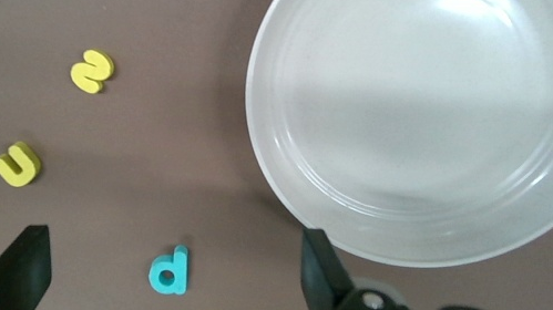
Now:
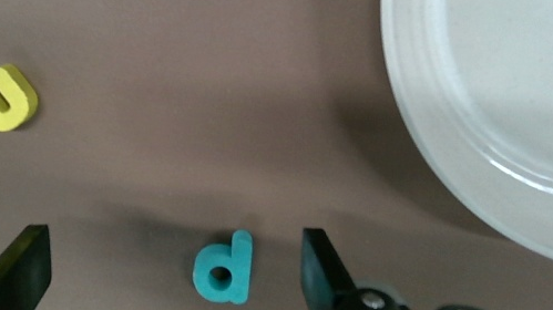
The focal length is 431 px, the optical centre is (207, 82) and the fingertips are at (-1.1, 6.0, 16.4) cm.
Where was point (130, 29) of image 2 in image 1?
[100, 118]
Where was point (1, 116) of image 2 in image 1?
[16, 177]
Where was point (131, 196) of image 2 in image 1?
[106, 226]
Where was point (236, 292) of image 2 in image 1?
[178, 287]
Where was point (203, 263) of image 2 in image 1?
[155, 268]
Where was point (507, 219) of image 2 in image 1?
[336, 235]
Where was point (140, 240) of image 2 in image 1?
[113, 254]
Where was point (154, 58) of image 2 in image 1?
[116, 136]
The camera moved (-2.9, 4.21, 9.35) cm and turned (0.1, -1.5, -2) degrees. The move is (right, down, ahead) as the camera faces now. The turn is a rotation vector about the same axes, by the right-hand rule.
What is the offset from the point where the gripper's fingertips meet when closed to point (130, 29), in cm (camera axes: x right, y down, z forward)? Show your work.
In image 1: (100, 118)
Lens distortion: small
Corrected for the turn = (100, 118) rotated by (-0.1, 1.5, 2) degrees = (111, 115)
Parallax in y = 115 − 29 = 86 px
Pixels from centre = 115 − 82 = 33 px
Depth = (focal length × move down − pixels from centre × move ahead) / parallax = (431 × 4.21 − 33 × 9.35) / 86 = (1814.51 − 308.55) / 86 = 1505.96 / 86 = 17.5 cm
Right of the camera = (x − centre x) × depth / focal length = (130 − 207) × 17.5 / 431 = -3.1 cm
Down from the camera = (y − centre y) × depth / focal length = (29 − 82) × 17.5 / 431 = -2.2 cm
Offset = (right, down, depth) − fingertips = (-3.1, -2.2, 17.5) − (-1.1, 6.0, 16.4) = (-2.0, -8.2, 1.1) cm
Between the fingers? no
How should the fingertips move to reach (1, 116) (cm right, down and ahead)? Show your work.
In image 1: (16, 177)
Lens distortion: small
Corrected for the turn = (16, 177) rotated by (-0.1, 1.5, 2) degrees = (26, 170)
Parallax in y = 170 − 116 = 54 px
Pixels from centre = 170 − 82 = 88 px
Depth = (focal length × move down − pixels from centre × move ahead) / parallax = (431 × 4.21 − 88 × 9.35) / 54 = (1814.51 − 822.8) / 54 = 991.71 / 54 = 18.4 cm
Right of the camera = (x − centre x) × depth / focal length = (1 − 207) × 18.4 / 431 = -8.8 cm
Down from the camera = (y − centre y) × depth / focal length = (116 − 82) × 18.4 / 431 = 1.5 cm
Offset = (right, down, depth) − fingertips = (-8.8, 1.5, 18.4) − (-1.1, 6.0, 16.4) = (-7.7, -4.5, 2.0) cm
Between the fingers? no
